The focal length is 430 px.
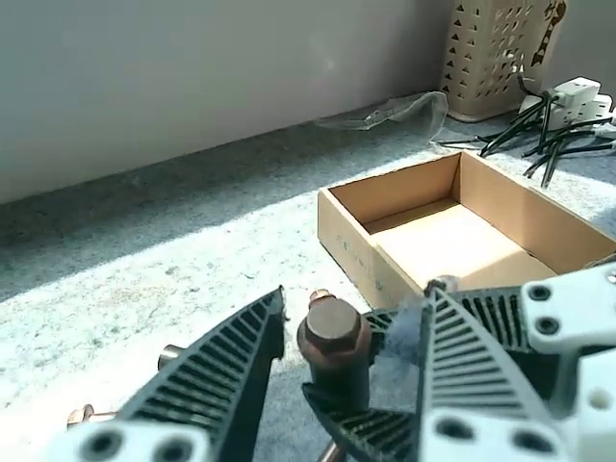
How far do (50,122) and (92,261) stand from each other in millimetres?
148

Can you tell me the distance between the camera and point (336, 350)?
0.115 m

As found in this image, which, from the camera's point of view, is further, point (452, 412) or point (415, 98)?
point (415, 98)

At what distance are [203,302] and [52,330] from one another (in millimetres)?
101

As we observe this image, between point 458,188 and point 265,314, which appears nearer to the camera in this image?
point 265,314

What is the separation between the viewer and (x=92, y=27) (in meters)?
0.378

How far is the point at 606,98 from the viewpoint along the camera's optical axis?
1.810 ft

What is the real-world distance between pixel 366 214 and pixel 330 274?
0.072 metres

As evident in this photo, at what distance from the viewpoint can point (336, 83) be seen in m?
0.545

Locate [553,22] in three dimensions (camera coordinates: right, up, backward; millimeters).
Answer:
(305, 258, -539)

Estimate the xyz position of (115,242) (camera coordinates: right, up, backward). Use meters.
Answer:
(-0.163, -0.010, -0.370)

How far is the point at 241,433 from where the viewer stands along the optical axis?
3.46 inches

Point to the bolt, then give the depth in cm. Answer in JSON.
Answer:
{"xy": [332, 327], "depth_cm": 11.5}

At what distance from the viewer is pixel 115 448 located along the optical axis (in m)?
0.073

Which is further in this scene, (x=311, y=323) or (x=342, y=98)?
(x=342, y=98)

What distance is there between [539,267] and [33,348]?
0.369m

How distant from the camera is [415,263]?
346 mm

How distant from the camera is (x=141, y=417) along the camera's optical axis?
0.269 ft
